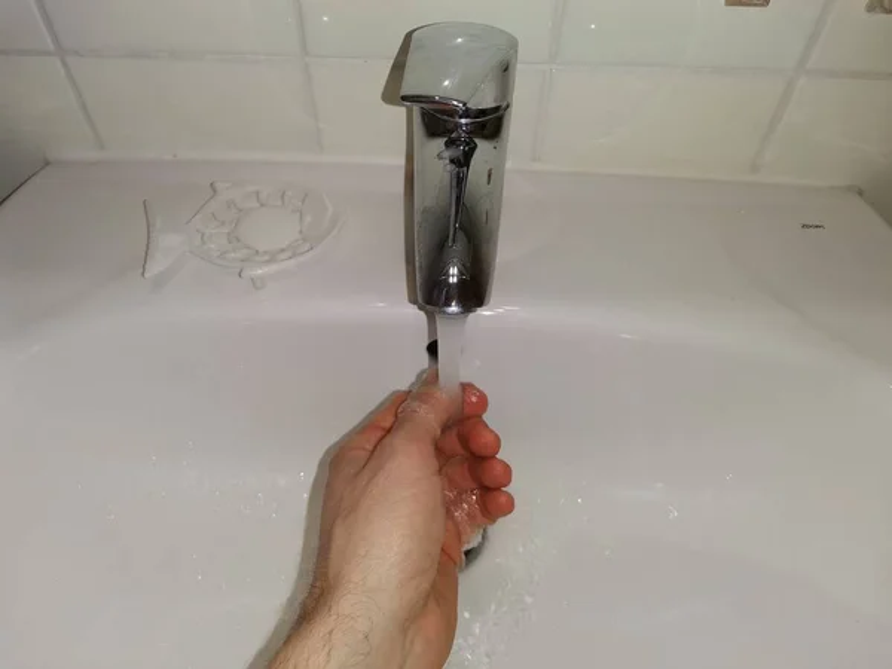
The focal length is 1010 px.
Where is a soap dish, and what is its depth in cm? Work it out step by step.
Pixel: (246, 229)
Edges: (149, 246), (338, 216)
Apparent size = √((338 − 149)² + (246 − 216)²) = 191 px
Physical size ≈ 11.9 cm
Depth = focal length × physical size ÷ apparent size = 1010 × 11.9 ÷ 191 = 62.9 cm
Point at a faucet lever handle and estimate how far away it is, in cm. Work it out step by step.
Pixel: (460, 67)
Edges: (405, 72), (515, 63)
Apparent size = √((515 − 405)² + (72 − 63)²) = 110 px
Physical size ≈ 5.4 cm
Depth = focal length × physical size ÷ apparent size = 1010 × 5.4 ÷ 110 = 49.6 cm
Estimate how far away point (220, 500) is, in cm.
68.6
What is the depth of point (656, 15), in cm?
58.4
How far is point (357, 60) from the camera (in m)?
0.612
